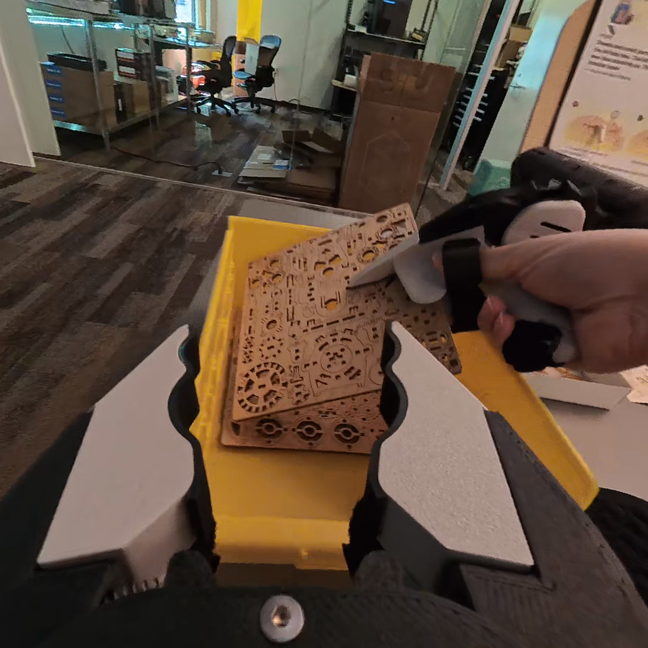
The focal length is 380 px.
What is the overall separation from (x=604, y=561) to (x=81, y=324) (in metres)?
1.654

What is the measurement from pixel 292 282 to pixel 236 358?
8.6 cm

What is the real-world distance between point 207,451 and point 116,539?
21.6 centimetres

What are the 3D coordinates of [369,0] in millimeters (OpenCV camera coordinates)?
(537, -4222, 5469)

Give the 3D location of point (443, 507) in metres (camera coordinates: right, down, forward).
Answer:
(0.021, 0.034, 0.068)

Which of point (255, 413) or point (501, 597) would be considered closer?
point (501, 597)

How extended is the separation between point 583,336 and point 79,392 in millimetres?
1317

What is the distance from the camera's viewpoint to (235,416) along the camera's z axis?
10.64 inches

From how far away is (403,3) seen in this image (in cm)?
538.8

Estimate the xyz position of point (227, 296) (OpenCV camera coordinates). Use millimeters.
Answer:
(-83, -21, 312)

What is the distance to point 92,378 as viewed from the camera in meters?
1.181

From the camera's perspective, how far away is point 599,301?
8.18 inches

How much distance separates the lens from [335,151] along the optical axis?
10.901ft

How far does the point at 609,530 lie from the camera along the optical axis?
272 mm

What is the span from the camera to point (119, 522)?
60 millimetres

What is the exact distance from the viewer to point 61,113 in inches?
115.19

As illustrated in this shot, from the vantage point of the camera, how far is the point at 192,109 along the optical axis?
5.103 m

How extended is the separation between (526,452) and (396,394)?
3.1 centimetres

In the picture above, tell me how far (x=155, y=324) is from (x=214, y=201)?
147.9 cm
